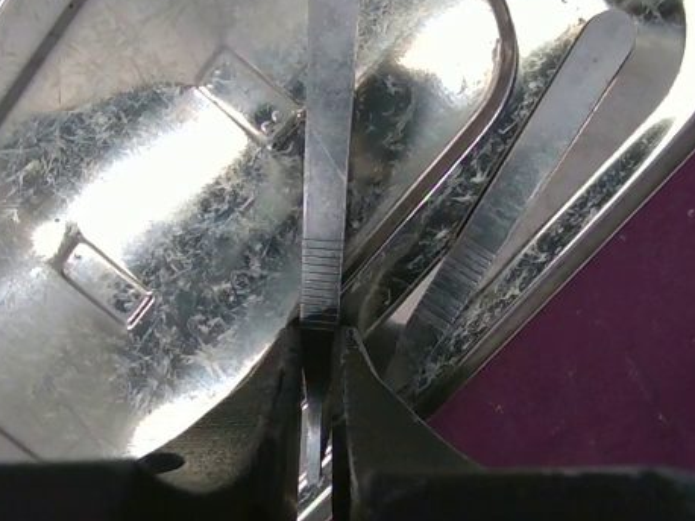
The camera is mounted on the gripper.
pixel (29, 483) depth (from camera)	3.3 cm
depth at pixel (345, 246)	13.7 cm
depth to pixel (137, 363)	14.9 cm
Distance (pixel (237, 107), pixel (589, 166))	7.9 cm
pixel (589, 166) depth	12.7 cm
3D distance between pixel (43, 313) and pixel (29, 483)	12.9 cm
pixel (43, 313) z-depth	14.8 cm
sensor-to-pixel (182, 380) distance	14.9 cm
